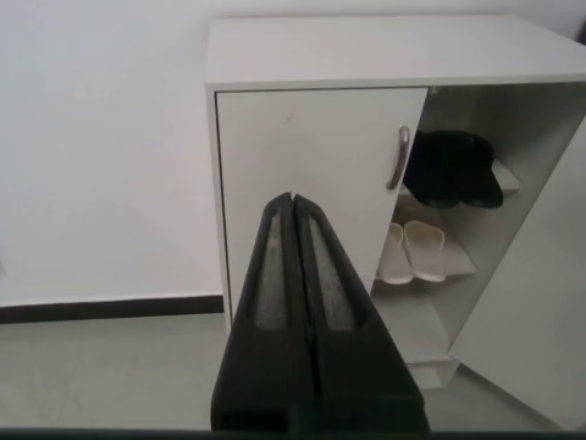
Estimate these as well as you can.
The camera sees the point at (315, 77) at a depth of 49.1 centimeters.
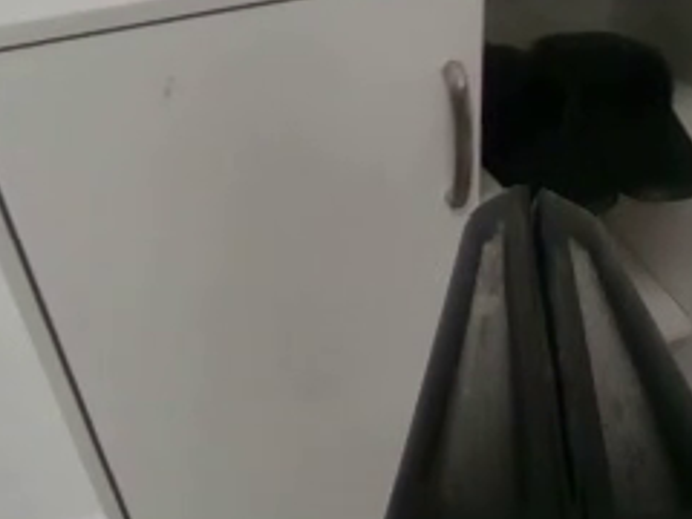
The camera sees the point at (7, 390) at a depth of 98.8 centimeters.
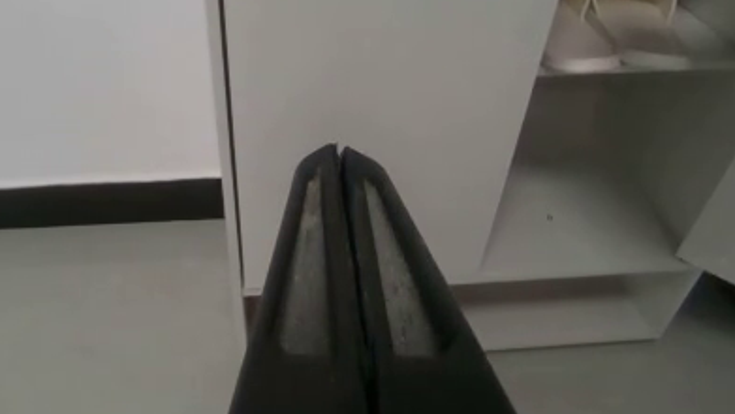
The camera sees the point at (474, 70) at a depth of 54.5 centimeters.
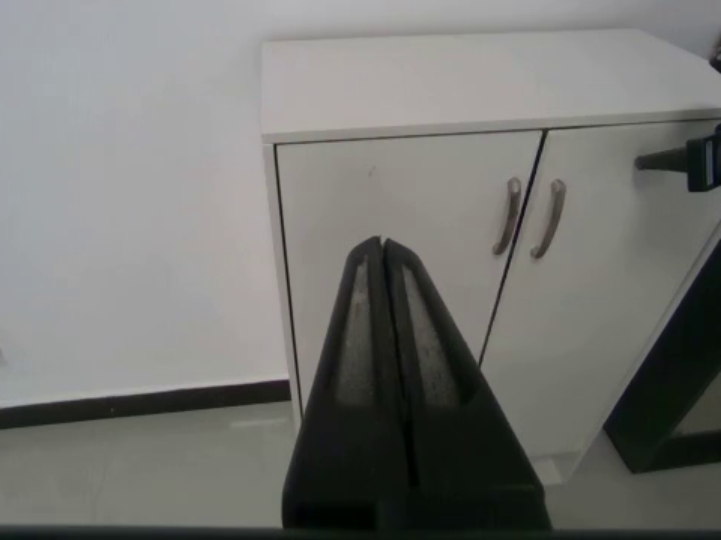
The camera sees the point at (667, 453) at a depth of 109.9 centimeters.
